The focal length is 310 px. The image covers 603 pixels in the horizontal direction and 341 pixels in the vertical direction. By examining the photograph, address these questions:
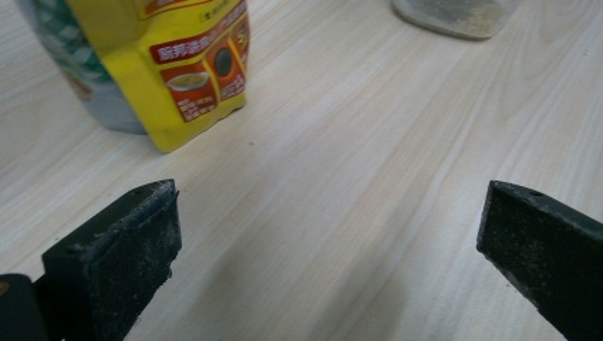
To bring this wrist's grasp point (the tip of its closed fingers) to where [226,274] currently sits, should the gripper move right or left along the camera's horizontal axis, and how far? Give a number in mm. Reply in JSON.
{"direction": "left", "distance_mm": 38}

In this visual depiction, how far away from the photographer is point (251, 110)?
153 millimetres

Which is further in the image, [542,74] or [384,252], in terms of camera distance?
[542,74]

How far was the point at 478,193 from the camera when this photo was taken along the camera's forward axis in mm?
140

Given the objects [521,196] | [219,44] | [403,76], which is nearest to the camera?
[521,196]

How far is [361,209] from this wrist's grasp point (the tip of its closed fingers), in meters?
0.03

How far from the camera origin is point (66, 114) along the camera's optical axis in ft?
0.47

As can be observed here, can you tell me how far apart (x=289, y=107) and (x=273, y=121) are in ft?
0.04

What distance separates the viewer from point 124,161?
0.14 m

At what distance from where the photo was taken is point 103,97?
4.37 inches

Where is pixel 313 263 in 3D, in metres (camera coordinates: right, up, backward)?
(0.005, -0.036, -0.120)

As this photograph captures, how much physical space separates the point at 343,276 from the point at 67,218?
0.364 ft

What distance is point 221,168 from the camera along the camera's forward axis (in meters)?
0.14

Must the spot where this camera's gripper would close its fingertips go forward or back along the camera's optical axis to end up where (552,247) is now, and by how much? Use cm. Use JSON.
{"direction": "back", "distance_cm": 4.6}

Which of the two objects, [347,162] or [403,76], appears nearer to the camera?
[347,162]

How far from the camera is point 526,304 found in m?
0.12

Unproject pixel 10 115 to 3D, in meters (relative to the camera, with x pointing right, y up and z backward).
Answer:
(-0.135, 0.025, -0.142)

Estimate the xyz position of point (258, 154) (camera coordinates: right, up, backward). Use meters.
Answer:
(-0.020, 0.008, -0.142)

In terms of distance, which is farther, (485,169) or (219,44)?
(485,169)

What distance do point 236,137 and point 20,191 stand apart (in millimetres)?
90

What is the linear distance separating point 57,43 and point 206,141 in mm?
65

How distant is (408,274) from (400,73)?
111 millimetres

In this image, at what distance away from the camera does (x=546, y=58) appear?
19.0 cm

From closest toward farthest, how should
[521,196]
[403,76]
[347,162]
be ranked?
1. [521,196]
2. [347,162]
3. [403,76]

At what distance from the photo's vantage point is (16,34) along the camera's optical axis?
0.549 feet

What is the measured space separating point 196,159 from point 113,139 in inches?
1.58

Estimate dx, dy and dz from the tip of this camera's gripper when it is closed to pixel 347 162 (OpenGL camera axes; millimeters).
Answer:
(12, 11, -29)
